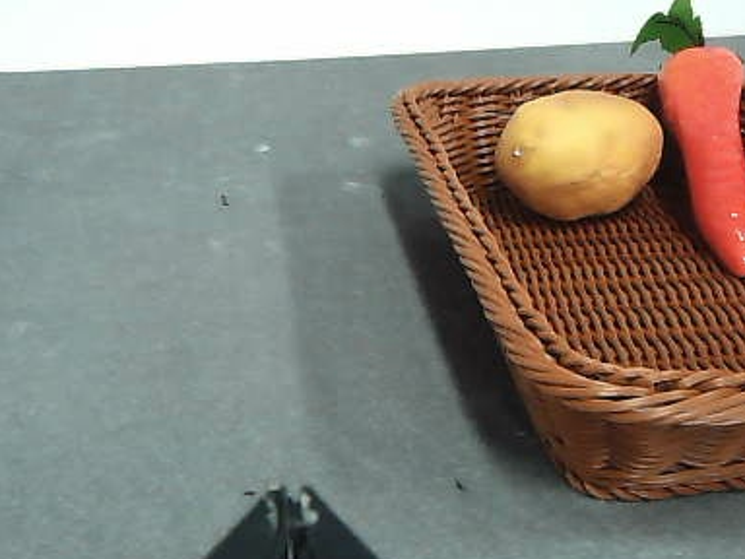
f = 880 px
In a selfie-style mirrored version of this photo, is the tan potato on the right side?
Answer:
No.
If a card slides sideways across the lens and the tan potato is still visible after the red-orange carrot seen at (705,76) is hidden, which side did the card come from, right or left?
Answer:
Right.
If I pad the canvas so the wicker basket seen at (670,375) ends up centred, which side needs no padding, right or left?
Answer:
Left.
